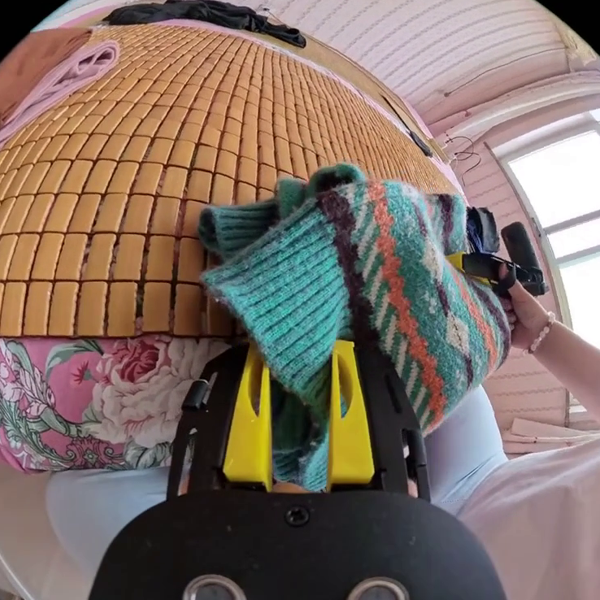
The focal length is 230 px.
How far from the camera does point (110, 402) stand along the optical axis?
136 mm

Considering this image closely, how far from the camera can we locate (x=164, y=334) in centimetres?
17.3

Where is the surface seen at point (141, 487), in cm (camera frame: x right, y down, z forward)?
(-16.0, 17.4, 14.1)

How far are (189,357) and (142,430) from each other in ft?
0.256

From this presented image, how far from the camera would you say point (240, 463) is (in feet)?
0.188

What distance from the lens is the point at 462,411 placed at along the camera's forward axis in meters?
0.451

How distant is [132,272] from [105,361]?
78 mm

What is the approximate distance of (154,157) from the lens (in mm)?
207

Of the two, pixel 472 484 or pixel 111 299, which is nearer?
pixel 111 299

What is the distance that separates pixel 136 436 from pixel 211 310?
0.432ft

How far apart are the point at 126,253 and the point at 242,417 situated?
187 millimetres

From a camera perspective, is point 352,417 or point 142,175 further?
point 142,175

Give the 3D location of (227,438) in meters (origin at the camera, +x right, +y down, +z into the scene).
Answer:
(-0.025, 0.045, 0.065)

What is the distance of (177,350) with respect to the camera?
0.176 meters

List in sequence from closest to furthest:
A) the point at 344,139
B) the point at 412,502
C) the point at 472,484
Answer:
the point at 412,502 < the point at 472,484 < the point at 344,139

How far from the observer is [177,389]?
0.168m

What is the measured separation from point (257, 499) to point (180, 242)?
21.6 cm

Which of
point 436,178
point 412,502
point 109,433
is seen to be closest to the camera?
point 412,502

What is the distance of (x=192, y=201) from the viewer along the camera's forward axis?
21.8cm

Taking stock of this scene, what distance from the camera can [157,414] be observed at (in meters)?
0.155

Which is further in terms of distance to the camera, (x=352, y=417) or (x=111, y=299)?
(x=111, y=299)

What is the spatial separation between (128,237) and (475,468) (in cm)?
67.1

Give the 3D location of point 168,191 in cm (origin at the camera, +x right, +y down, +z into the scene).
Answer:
(-13.6, -11.8, 20.7)
